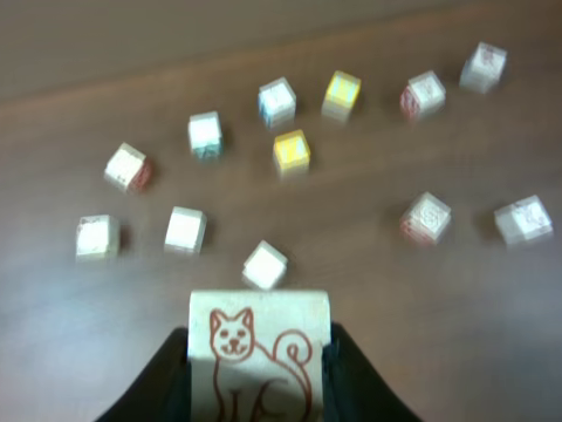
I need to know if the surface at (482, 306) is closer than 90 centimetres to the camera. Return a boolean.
true

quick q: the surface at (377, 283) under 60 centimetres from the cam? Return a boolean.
true

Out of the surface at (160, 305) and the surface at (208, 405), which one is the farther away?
the surface at (160, 305)

